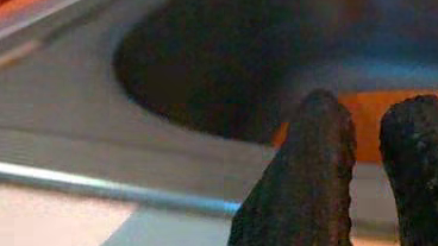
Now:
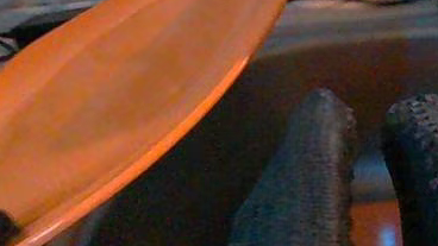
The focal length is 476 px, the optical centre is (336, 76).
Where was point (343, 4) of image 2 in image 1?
out of view
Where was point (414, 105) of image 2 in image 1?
on the gripper
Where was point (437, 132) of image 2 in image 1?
on the gripper
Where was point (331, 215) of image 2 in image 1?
on the gripper
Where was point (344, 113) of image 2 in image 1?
on the gripper
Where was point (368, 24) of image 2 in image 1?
out of view
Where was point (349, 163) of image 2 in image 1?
on the gripper
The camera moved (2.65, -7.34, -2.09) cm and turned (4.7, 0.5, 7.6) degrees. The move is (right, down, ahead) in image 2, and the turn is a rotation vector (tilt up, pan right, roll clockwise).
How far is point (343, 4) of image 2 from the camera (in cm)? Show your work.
Same point in image 1: out of view, so can't triangulate
Estimated depth ≈ 56.4 cm
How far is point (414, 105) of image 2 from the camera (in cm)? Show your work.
Same point in image 1: it moves with the camera, so can't triangulate
Estimated depth ≈ 9.2 cm
